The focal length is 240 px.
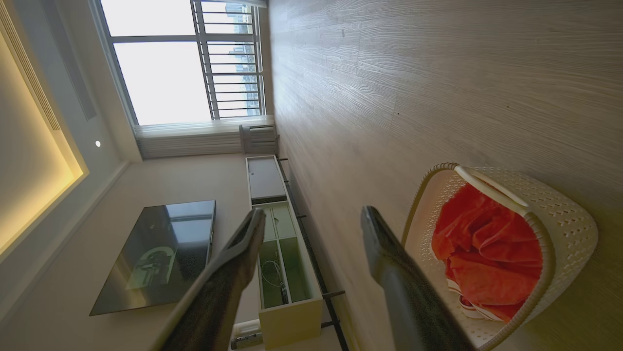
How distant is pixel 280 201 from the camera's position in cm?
212.0

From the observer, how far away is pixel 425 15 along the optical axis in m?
0.560

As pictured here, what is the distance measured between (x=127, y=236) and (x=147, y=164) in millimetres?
1555

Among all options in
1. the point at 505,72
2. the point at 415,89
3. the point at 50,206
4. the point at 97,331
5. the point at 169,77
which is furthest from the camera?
the point at 169,77

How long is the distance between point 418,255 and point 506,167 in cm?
23.3

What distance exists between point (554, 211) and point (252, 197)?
6.615ft

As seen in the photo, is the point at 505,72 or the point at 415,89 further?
the point at 415,89

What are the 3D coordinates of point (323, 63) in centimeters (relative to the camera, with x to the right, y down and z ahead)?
(7.2, -60.7, 130.9)

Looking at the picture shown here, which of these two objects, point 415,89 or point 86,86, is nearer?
point 415,89

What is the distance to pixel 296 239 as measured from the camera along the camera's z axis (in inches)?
69.28

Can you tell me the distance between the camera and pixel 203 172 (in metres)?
3.264

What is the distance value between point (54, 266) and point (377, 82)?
2952mm

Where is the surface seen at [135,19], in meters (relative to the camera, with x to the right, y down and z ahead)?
(-2.224, -1.969, 2.953)

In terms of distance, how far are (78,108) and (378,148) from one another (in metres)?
3.693

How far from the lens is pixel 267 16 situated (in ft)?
10.305

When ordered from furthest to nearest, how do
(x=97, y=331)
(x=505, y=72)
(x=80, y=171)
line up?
1. (x=80, y=171)
2. (x=97, y=331)
3. (x=505, y=72)

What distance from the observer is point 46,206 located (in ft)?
7.464

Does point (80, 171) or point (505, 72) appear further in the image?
point (80, 171)

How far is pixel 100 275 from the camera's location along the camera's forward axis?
1910 millimetres

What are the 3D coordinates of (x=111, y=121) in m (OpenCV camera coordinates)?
(-2.736, -0.730, 3.226)

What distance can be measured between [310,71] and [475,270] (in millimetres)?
1452

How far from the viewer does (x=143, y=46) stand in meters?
3.122

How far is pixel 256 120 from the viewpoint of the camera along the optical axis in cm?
369.6
